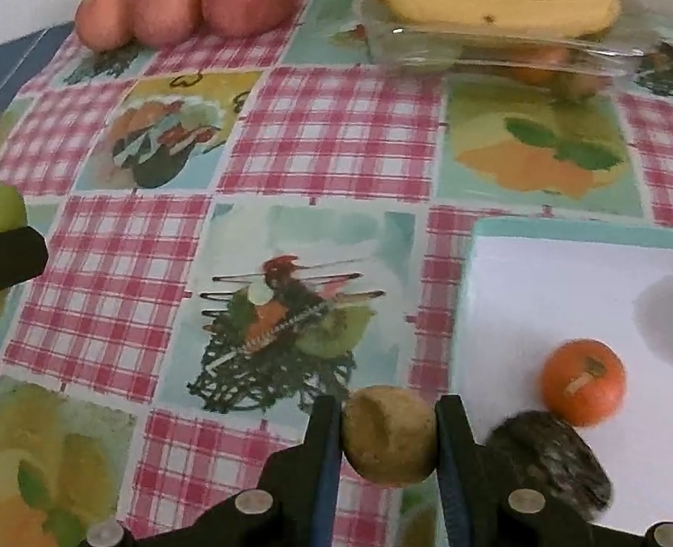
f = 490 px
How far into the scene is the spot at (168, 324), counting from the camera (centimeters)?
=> approximately 24.4 cm
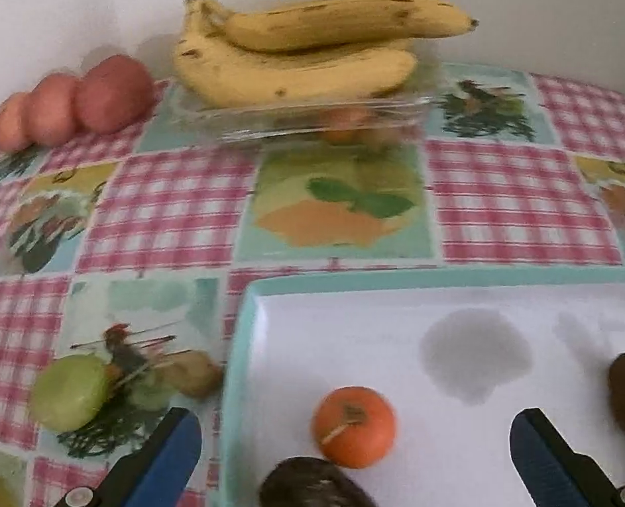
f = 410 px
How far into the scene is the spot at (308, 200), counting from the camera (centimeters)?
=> approximately 26.1 cm
